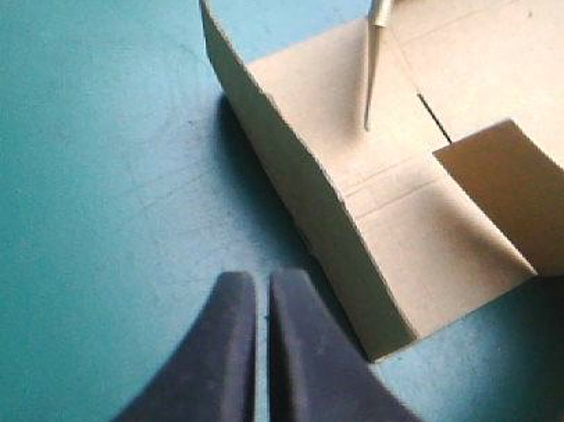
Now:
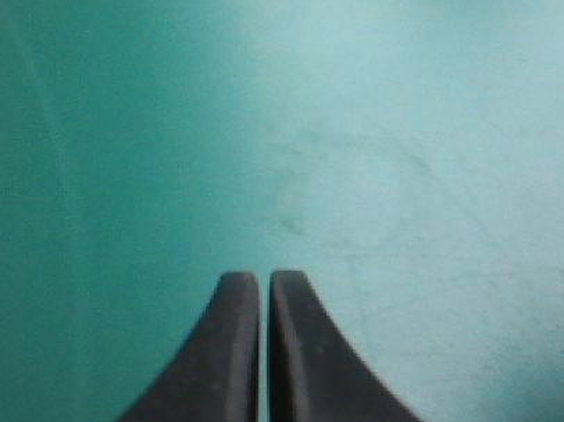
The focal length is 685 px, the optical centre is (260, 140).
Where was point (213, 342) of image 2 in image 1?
on the gripper
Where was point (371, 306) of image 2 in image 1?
[151, 194]
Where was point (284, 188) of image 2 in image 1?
[50, 97]
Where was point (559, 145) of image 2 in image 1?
[312, 11]
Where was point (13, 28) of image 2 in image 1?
out of view
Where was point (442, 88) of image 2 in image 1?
out of view
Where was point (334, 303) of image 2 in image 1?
[114, 199]
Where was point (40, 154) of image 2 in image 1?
out of view
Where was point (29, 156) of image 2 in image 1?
out of view
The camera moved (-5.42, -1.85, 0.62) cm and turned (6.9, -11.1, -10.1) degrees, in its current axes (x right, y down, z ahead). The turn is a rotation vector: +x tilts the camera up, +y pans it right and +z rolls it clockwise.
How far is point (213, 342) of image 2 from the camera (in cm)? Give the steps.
Same point in image 1: it moves with the camera, so can't triangulate
Depth by eye ≈ 9.1 cm
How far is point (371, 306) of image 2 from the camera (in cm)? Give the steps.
Same point in image 1: (151, 194)
Lens distortion: small
Corrected for the turn = (151, 194) rotated by (-6.9, 11.1, 10.1) degrees = (268, 268)
Parallax in x = 268 − 371 = -103 px
Pixels from centre = 268 − 260 = 8 px
Depth = (focal length × move right − pixels from centre × move ahead) / parallax = (685 × (-5.42) − 8 × 0.62) / (-103) = (-3712.7 − 4.96) / (-103) = -3717.66 / (-103) = 36.1 cm
